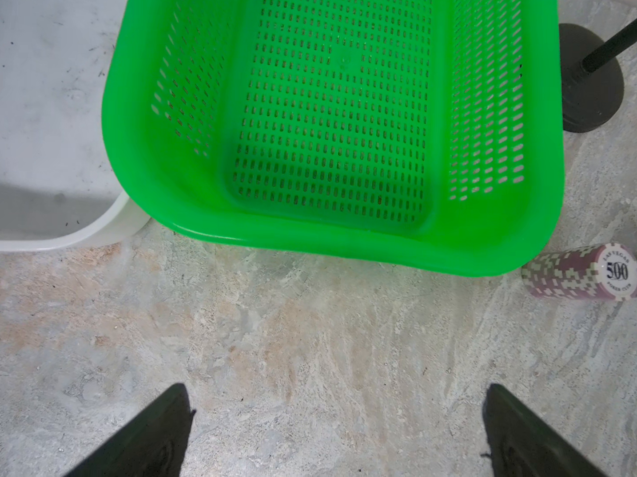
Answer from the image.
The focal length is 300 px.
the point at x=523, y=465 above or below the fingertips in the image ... Below
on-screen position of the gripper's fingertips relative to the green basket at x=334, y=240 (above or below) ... Below
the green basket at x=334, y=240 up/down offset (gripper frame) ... Up by 0.9 cm
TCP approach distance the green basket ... 7.9 cm
